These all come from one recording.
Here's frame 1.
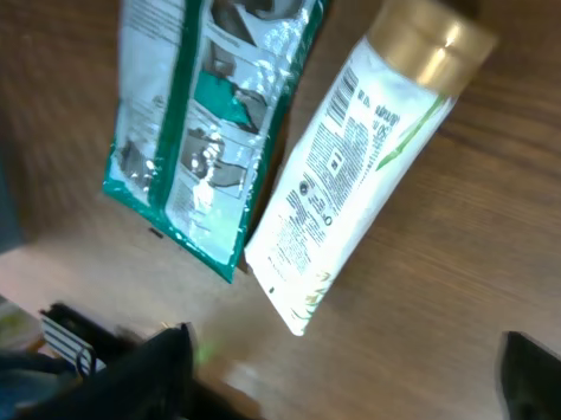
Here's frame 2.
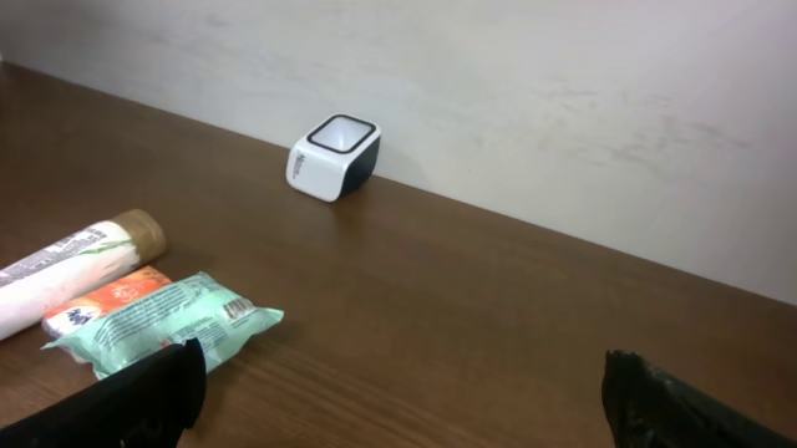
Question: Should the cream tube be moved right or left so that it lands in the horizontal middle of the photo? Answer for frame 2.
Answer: right

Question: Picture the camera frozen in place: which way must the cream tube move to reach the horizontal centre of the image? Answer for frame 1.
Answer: left

